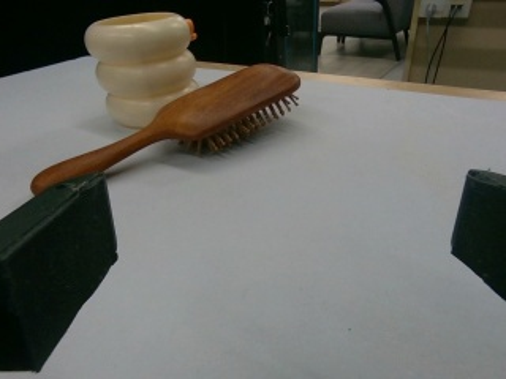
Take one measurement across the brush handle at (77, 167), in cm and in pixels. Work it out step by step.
True size ≈ 10.5 cm
Edge pixels: (30, 187), (163, 132)
Apparent size = √((163 − 30)² + (187 − 132)²) = 144 px
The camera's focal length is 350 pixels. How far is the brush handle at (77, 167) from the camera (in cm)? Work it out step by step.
Distance = focal length × true size ÷ apparent size = 350 × 10.5 ÷ 144 = 25.5 cm
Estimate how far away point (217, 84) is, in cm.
31.6
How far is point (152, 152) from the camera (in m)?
0.31
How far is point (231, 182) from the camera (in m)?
0.26
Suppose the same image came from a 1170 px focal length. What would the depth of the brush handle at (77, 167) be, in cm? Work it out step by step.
Distance = focal length × true size ÷ apparent size = 1170 × 10.5 ÷ 144 = 85.3 cm
